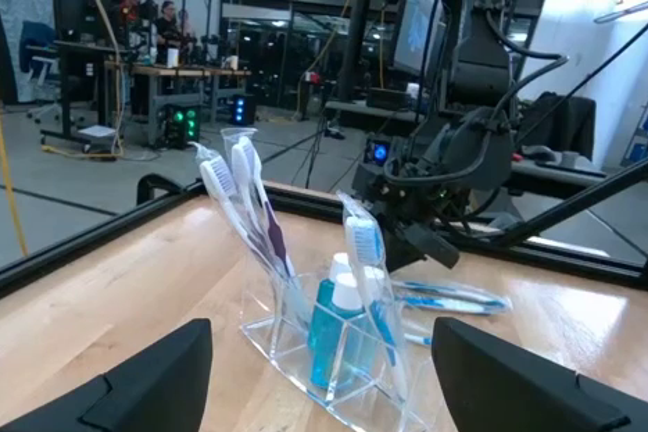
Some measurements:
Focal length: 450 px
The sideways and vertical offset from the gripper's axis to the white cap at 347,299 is 0.04 metres right and 0.09 metres down.
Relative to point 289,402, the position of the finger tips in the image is higher.
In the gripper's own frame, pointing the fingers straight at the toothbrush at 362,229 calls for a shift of 0.04 metres right and 0.03 metres down.
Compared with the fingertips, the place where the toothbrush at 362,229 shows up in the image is higher.
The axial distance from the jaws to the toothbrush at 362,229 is 0.19 metres.
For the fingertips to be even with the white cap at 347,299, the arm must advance 0.21 metres.
